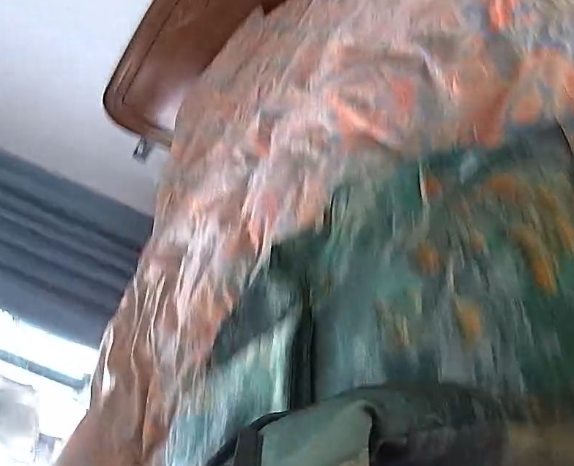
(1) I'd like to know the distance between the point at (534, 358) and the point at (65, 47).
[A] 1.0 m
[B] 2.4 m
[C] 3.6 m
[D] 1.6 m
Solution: B
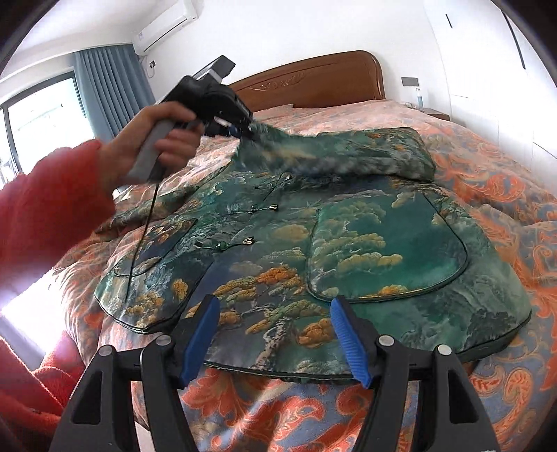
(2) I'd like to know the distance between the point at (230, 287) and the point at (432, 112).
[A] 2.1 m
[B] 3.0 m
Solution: A
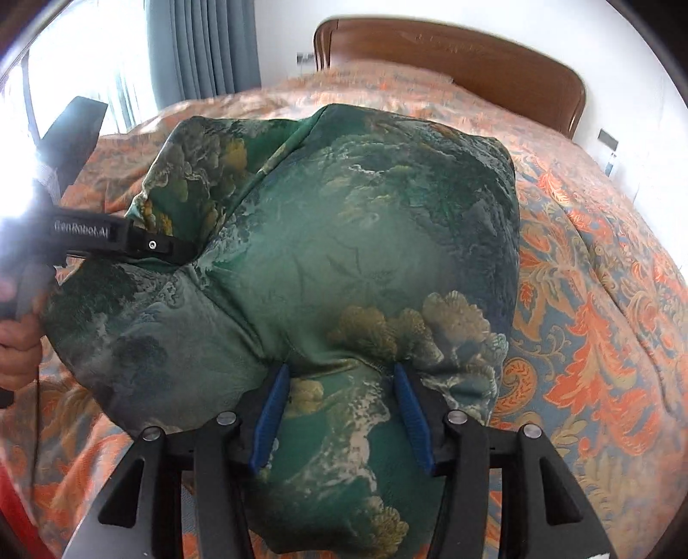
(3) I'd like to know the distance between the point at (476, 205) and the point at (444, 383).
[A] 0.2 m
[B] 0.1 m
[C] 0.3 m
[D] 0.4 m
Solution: B
